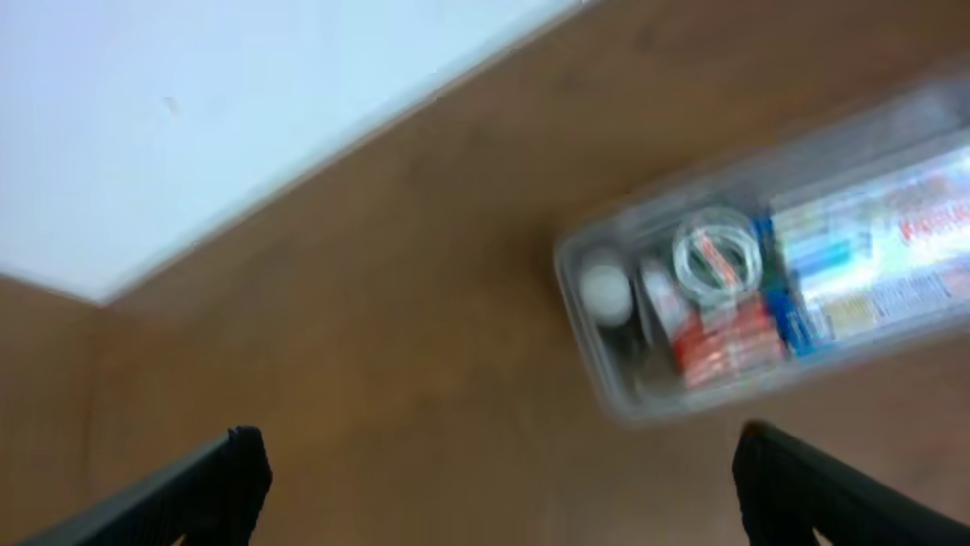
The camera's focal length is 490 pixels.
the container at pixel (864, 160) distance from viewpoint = 35 cm
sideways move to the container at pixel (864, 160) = Right by 27 cm
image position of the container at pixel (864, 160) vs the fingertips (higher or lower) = Higher
